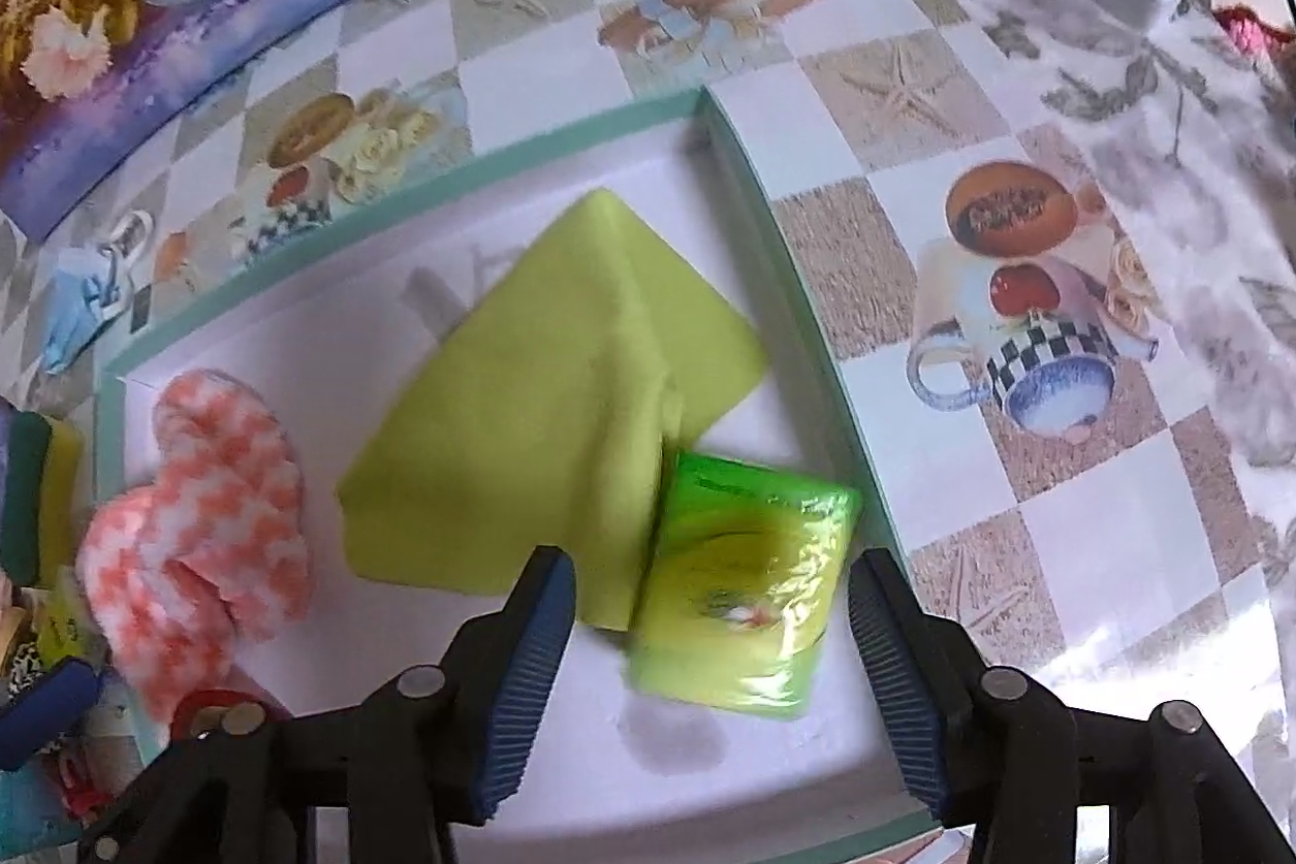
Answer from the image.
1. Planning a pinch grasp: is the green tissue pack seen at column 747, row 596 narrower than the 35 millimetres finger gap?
No.
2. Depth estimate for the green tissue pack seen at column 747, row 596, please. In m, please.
0.150 metres.
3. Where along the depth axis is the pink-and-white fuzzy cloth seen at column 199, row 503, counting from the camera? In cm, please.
14.3 centimetres.
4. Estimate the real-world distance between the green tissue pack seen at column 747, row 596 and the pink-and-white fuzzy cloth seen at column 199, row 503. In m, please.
0.162 metres.
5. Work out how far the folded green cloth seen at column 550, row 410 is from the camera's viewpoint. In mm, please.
180 millimetres.
